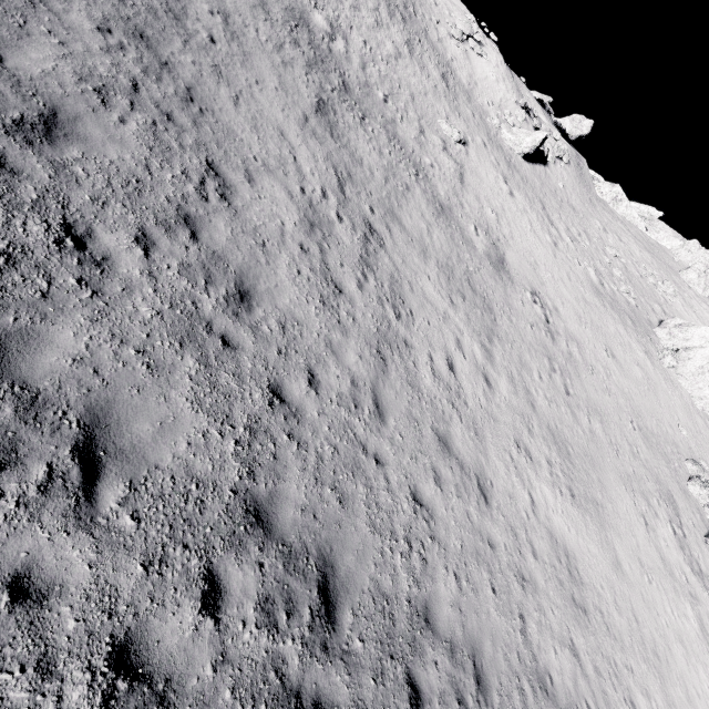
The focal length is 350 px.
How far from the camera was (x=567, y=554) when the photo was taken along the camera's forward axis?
36.4ft

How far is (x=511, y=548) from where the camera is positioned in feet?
31.5

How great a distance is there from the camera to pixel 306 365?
779cm

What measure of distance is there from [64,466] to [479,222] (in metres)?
20.0

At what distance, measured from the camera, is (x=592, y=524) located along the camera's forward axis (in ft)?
40.9

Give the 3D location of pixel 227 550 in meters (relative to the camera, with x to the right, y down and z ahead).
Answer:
(-1.81, 2.79, 5.06)

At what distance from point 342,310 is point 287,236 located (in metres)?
2.44

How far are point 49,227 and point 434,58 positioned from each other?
1205 inches

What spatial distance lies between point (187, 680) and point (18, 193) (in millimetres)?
6994

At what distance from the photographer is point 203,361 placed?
6.11 meters

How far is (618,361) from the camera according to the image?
2027 cm

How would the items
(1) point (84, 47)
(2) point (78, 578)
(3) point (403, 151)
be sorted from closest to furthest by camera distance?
(2) point (78, 578) → (1) point (84, 47) → (3) point (403, 151)

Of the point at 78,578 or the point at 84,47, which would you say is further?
the point at 84,47

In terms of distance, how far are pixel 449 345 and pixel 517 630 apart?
7973 millimetres

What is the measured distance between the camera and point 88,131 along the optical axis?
21.6ft

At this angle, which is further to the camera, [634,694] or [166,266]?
[634,694]

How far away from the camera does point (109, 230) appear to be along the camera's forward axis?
5.99 m

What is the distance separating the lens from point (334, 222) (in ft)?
37.1

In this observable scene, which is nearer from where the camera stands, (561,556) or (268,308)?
(268,308)

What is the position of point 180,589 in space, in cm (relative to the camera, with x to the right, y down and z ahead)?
(-221, 298, 448)

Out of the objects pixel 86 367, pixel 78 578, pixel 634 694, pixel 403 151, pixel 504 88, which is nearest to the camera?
pixel 78 578

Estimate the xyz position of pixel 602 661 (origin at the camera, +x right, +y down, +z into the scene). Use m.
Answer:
(6.84, 8.49, 9.79)

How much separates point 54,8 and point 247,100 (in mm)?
4700
